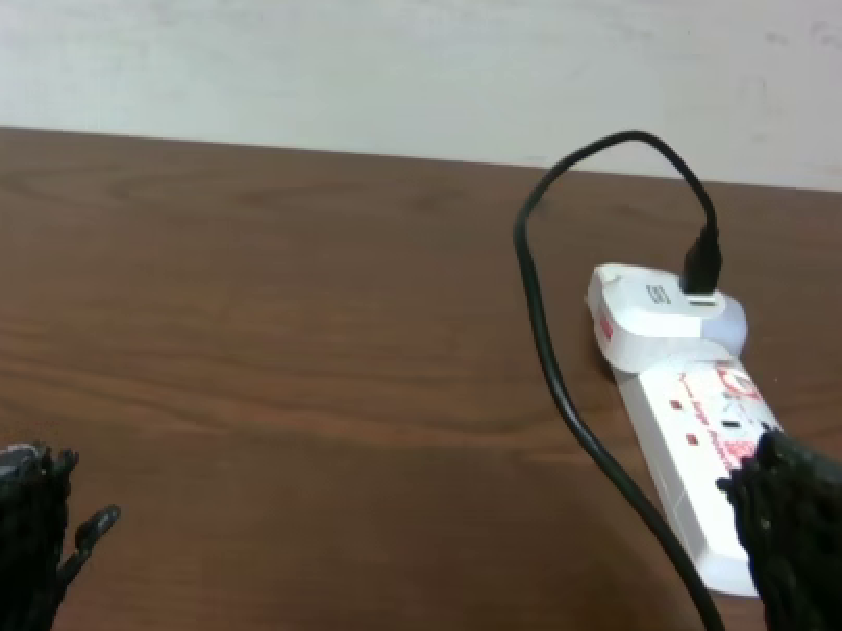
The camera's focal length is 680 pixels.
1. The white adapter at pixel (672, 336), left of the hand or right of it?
Right
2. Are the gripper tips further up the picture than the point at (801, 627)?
Yes
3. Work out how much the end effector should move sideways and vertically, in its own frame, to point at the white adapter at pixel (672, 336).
Right by 136 mm / down by 99 mm
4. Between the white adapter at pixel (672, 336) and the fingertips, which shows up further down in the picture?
The fingertips
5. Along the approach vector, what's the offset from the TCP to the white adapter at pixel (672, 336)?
213 mm
